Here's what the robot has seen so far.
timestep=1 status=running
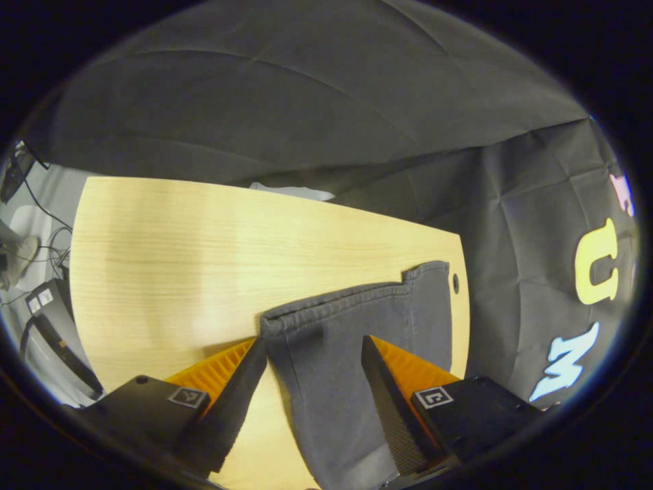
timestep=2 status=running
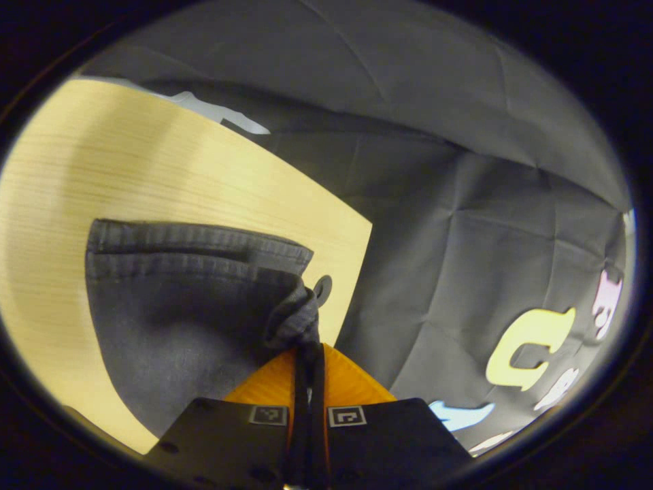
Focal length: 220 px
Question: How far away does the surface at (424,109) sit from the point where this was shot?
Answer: around 53.8 cm

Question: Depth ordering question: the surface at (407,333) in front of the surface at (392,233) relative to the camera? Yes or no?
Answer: yes

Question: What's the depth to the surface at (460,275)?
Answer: around 57.8 cm

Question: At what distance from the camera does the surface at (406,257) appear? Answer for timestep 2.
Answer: around 65.4 cm

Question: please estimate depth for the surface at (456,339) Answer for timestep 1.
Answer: around 54.0 cm

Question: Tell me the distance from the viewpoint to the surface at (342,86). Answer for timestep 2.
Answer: around 53.6 cm

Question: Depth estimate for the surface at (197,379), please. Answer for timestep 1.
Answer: around 7.4 cm

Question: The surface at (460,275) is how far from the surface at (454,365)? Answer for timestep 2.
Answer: around 32.8 cm

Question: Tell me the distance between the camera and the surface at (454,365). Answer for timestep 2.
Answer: around 49.1 cm

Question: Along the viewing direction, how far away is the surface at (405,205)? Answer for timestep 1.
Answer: around 112.1 cm

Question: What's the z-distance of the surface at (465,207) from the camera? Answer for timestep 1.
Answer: around 86.5 cm

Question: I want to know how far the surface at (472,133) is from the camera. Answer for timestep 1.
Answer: around 67.8 cm

